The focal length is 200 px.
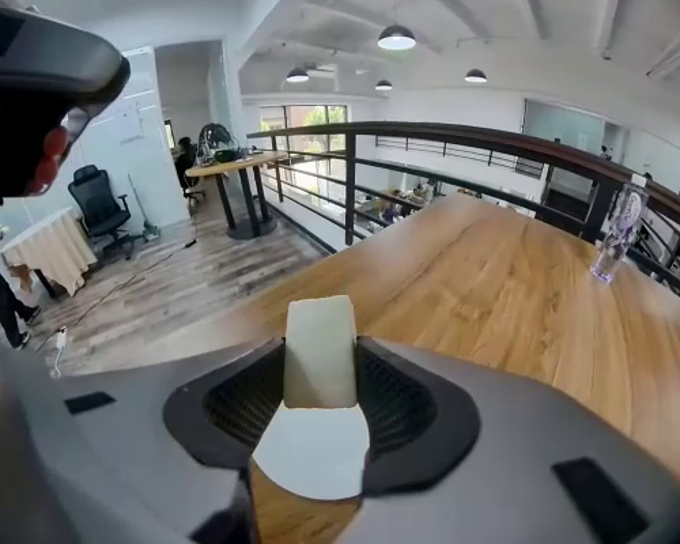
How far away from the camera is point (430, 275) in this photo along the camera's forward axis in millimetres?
321

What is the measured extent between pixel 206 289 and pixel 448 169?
22.412 feet

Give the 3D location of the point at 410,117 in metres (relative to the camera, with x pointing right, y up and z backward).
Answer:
(2.367, 4.865, -5.415)

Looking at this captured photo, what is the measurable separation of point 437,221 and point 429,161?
22.466 ft

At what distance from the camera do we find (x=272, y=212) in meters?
2.234

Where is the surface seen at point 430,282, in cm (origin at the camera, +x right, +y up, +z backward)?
(13.9, -1.8, -30.9)

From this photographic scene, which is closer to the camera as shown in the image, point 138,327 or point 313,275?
point 313,275

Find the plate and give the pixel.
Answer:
(310, 454)

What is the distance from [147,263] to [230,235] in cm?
85.0

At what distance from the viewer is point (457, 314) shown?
26.0 cm

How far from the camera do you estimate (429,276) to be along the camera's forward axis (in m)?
0.318

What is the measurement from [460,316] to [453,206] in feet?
1.318

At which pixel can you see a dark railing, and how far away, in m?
(459, 139), 0.602 m

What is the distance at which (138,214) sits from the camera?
5.434ft

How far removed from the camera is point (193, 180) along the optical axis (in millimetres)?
2556

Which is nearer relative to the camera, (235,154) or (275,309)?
(275,309)

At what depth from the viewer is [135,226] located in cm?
171.2

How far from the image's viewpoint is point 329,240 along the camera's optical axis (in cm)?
163.8

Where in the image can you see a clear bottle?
[615,234]

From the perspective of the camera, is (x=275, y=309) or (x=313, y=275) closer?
(x=275, y=309)
